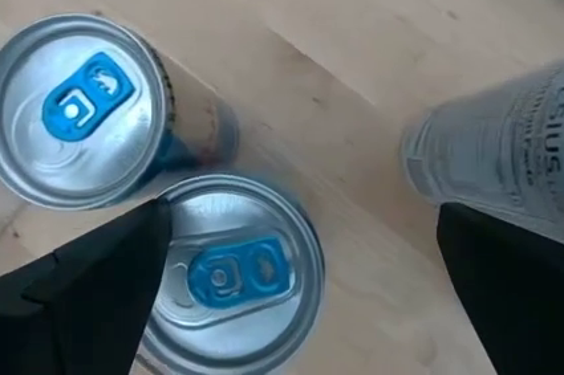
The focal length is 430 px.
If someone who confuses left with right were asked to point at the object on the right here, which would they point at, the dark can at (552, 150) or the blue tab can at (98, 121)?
The blue tab can
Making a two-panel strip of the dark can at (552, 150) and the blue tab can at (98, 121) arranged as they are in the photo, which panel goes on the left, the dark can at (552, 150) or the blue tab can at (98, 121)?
The blue tab can
